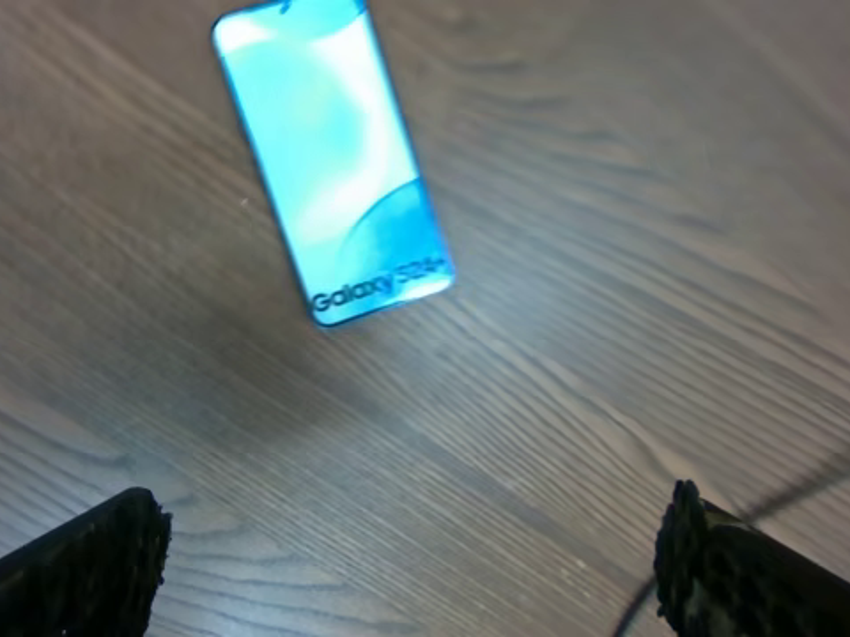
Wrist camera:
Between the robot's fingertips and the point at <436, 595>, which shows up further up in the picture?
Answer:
The robot's fingertips.
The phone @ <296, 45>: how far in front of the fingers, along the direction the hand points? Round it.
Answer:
~23 centimetres.
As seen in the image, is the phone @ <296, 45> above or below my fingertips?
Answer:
Above.
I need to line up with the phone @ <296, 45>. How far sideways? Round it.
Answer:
6 centimetres left.
